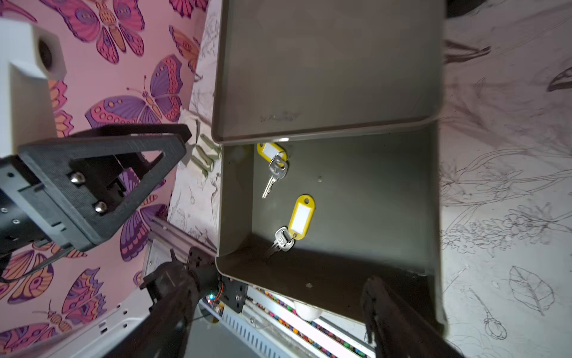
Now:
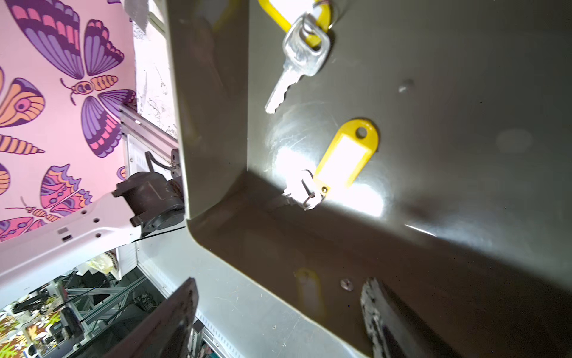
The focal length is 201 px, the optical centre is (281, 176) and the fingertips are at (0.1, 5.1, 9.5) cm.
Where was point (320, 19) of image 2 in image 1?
[282, 157]
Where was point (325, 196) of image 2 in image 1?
[296, 239]
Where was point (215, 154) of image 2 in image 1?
[236, 224]
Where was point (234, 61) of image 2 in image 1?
[247, 178]
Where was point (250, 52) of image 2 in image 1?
[254, 172]
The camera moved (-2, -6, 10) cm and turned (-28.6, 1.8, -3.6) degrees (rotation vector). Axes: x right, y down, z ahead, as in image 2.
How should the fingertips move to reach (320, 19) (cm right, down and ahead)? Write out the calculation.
Match in image 1: (282, 157)
Lens distortion: small
Without the rotation = (282, 157) rotated by (28.6, -1.8, 3.6) degrees = (280, 40)
Disparity in x = 280 - 320 = -40 px
Pixels from centre = 280 - 281 = -1 px
Depth = (focal length * move right - pixels from centre * move ahead) / disparity = (201 * (-2) - (-1) * 10) / (-40) = (-402 - (-10)) / (-40) = -392 / (-40) = 9.8 cm
Right of the camera ~ 1.9 cm
Down from the camera ~ -7.1 cm
Offset = (right, down, depth) - fingertips = (1.9, -7.1, 9.8) - (0.1, 5.1, 9.5) = (1.8, -12.2, 0.3) cm
Would the fingertips close on that exact spot? no
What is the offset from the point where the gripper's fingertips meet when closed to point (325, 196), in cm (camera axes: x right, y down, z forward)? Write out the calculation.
Match in image 1: (296, 239)
Lens distortion: small, but non-square pixels can throw off triangulation
Depth by eye ~ 13.1 cm
Right of the camera = (x - centre x) * depth / focal length = (325 - 281) * 13.1 / 201 = 2.9 cm
Down from the camera = (y - centre y) * depth / focal length = (196 - 176) * 13.1 / 201 = 1.3 cm
Offset = (right, down, depth) - fingertips = (2.9, 1.3, 13.1) - (0.1, 5.1, 9.5) = (2.8, -3.8, 3.6) cm
Would the fingertips close on that exact spot? no
